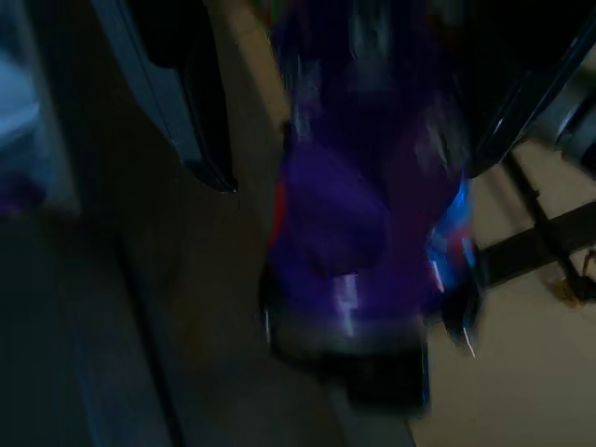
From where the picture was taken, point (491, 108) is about 7.7 centimeters away.
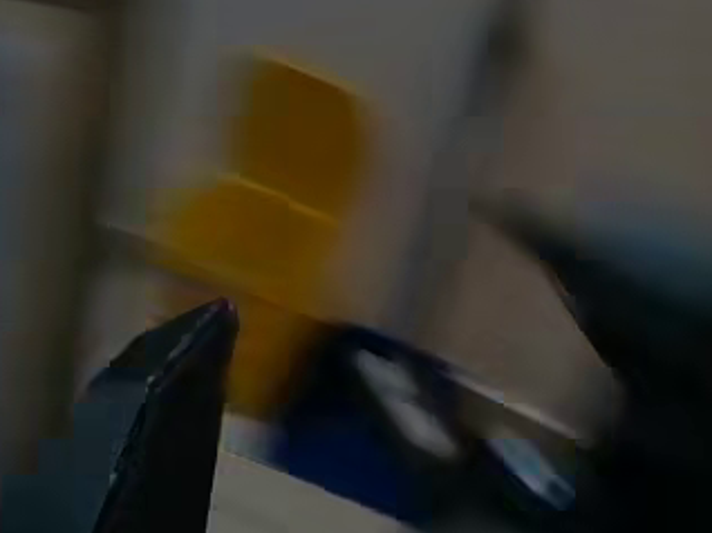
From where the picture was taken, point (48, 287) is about 39.9 centimeters away.
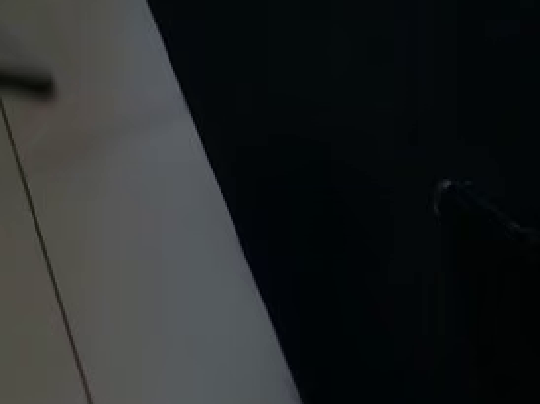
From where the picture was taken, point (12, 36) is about 68.3 centimeters away.
